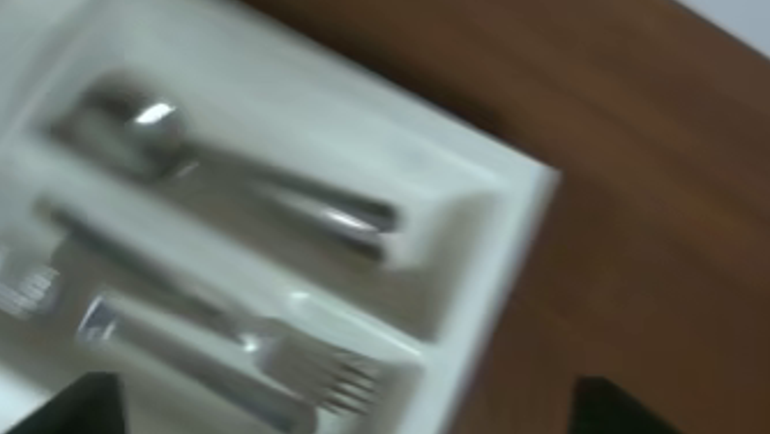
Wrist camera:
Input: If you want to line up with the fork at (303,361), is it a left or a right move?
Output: Left
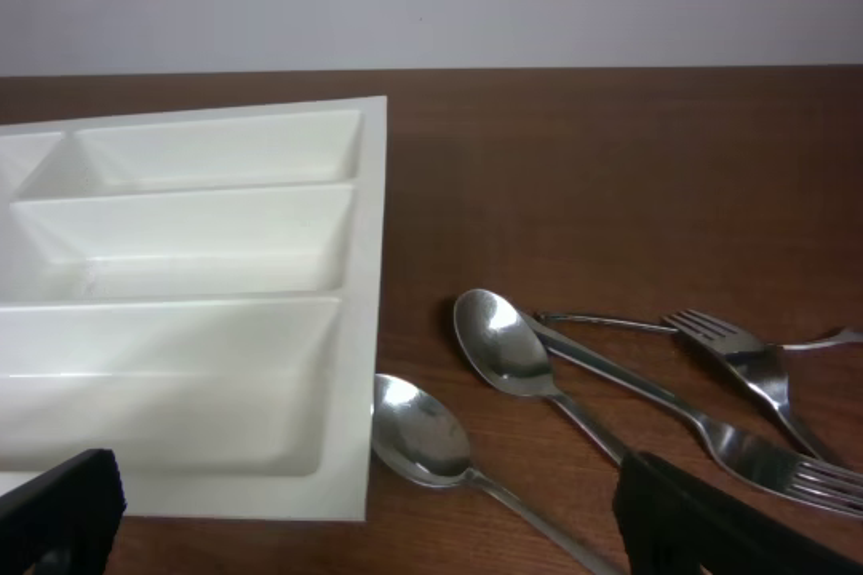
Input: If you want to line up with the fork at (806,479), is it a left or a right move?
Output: Right
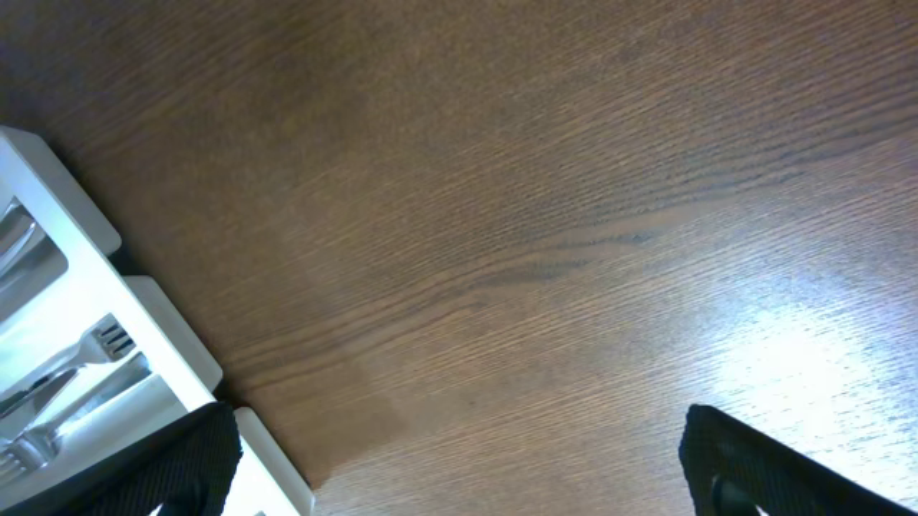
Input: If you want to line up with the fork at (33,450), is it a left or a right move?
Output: Left
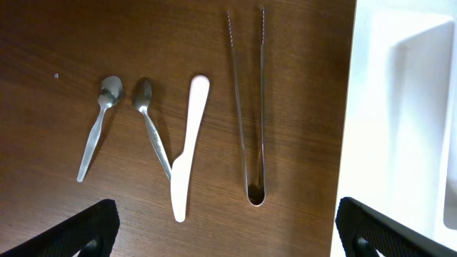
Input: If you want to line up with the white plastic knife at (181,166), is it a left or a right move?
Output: Left
